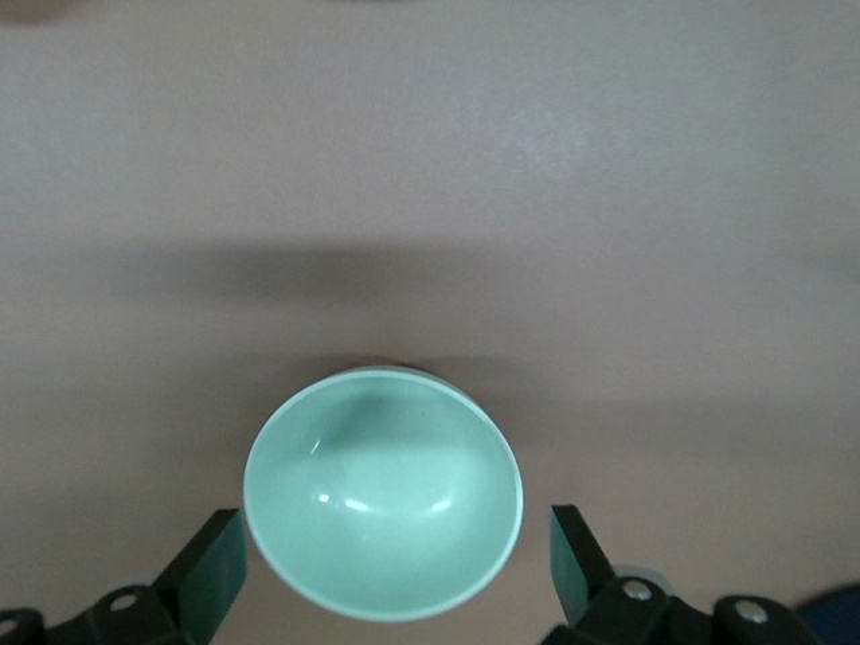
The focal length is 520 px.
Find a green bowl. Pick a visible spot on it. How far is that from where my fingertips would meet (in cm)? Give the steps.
Where the fingertips would meet: pixel (399, 513), depth ≈ 16.4 cm
Green bowl: pixel (383, 487), depth ≈ 30.1 cm
Ahead = object depth - fingertip depth = 30.1 - 16.4 = 13.7 cm
Right of the fingertips ≈ -1.8 cm
Down from the fingertips ≈ 3.4 cm
Straight-line distance = √(ahead² + right² + down²) = √(13.7² + (-1.8)² + 3.4²) = 14.2 cm
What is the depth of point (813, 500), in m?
0.298
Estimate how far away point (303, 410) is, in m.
0.273
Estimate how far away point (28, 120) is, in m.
0.262
